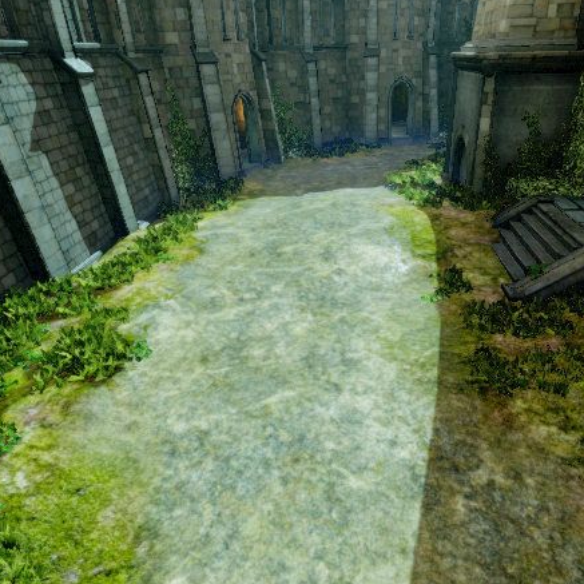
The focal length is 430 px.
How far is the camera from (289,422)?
7.11 m

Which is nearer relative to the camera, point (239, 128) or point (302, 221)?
point (302, 221)

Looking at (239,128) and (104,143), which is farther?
(239,128)

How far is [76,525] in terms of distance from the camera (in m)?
5.84

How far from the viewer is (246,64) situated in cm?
2082

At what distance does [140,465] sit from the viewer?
21.7 feet

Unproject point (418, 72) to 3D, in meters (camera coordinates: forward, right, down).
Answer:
(26.45, 8.33, -14.37)

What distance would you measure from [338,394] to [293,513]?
223 centimetres

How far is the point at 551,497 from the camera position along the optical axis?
570cm

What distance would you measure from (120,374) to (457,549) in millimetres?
6081

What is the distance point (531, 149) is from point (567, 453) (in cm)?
1103

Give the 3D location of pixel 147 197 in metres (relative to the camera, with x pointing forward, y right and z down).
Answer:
(16.49, -5.38, -3.64)

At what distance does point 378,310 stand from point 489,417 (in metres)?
3.53

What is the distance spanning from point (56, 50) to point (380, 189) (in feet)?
39.5

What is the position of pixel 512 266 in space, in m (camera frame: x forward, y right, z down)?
(10.87, 5.88, -0.69)

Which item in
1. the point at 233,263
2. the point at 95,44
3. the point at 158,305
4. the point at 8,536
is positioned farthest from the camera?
the point at 95,44

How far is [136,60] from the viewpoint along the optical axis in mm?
15295

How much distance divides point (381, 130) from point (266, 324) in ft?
72.9

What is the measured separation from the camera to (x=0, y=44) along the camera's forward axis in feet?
33.5

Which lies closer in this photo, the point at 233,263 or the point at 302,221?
the point at 233,263

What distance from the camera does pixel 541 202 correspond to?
12.1 meters

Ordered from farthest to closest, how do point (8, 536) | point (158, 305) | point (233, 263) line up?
point (233, 263) > point (158, 305) > point (8, 536)

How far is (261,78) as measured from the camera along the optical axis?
21.6 meters
